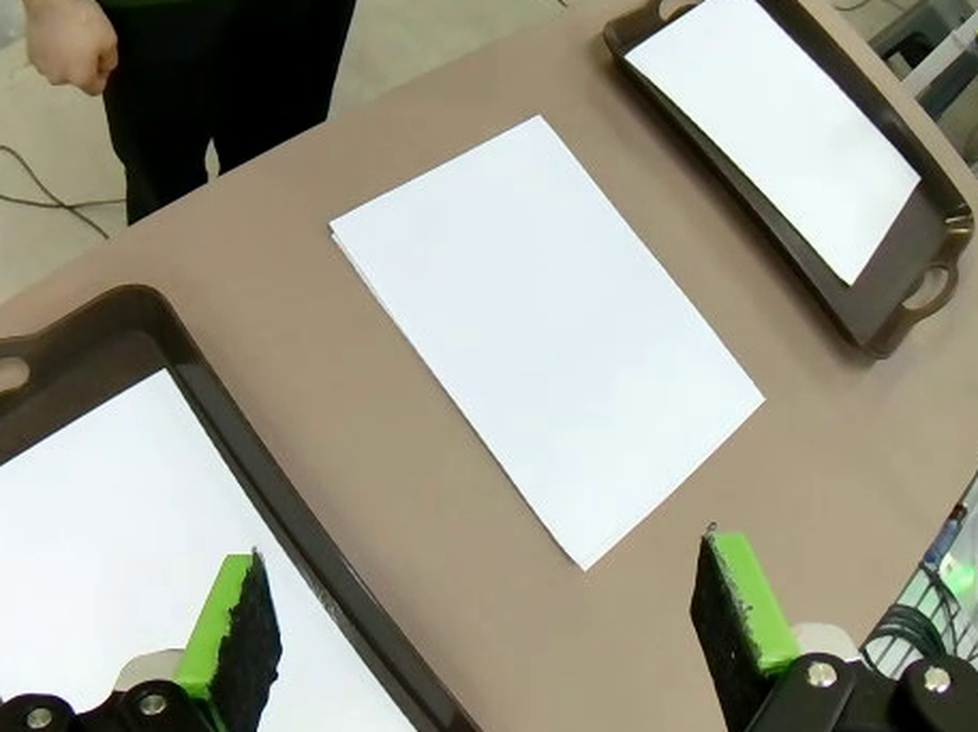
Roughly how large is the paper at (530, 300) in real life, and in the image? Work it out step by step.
Actual size ≈ 30.2 cm
Endpoints: (431, 171), (675, 488)
Size in pixels = √((675 - 431)² + (488 - 171)²) = 400 px
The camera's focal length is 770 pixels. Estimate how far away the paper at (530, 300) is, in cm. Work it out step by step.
Distance from the camera = focal length × actual size / size in pixels = 770 × 30.2 / 400 = 58.1 cm
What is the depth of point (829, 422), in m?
0.592
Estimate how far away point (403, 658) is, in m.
0.444
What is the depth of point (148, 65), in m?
0.717
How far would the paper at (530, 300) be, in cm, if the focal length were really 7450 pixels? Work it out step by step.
Distance from the camera = focal length × actual size / size in pixels = 7450 × 30.2 / 400 = 562.5 cm
